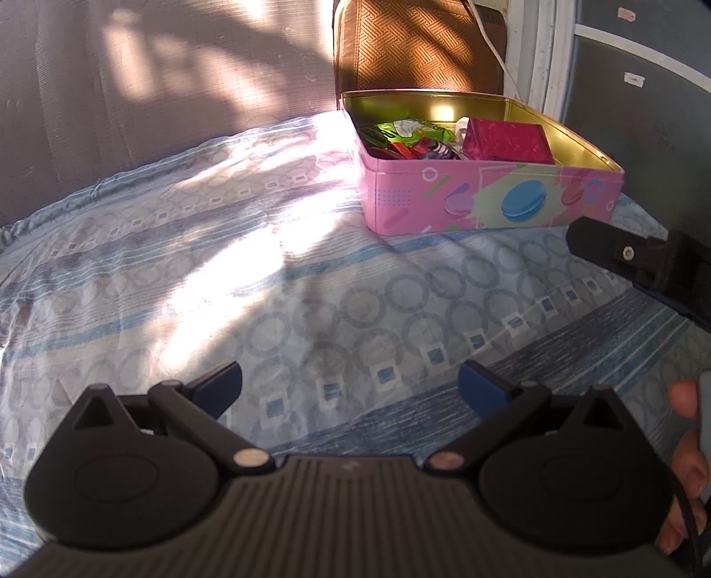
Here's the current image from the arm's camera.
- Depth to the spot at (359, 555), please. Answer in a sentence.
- The camera is 3.7cm from the spot at (359, 555).
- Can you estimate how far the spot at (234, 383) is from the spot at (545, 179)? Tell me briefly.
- 27.4cm
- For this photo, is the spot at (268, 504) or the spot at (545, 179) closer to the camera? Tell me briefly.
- The spot at (268, 504).
